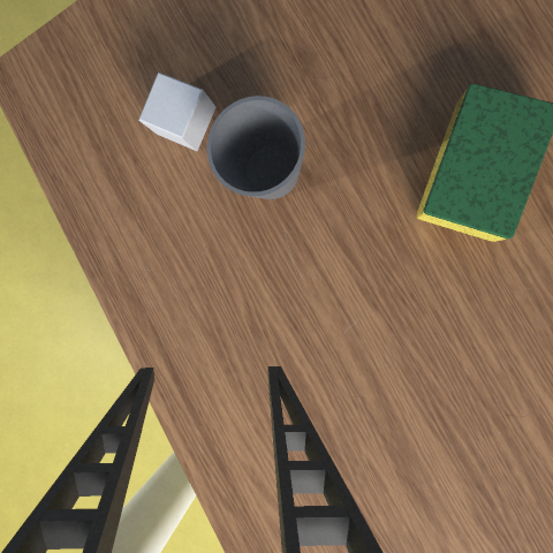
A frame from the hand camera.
- How far forward of the tool tip is the block located at <177, 111>, along the tool axis (cm)? Roughly is fine.
- 28 cm
- How far forward of the tool tip is the cup, along the tool axis (cm)? Roughly is fine.
- 29 cm
- How far forward of the tool tip is the sponge located at <489, 163>, along the tool axis (cm)? Roughly is fine.
- 22 cm
- How far forward of the tool tip is the surface at <247, 44>, along the tool axis (cm)? Roughly is fine.
- 34 cm
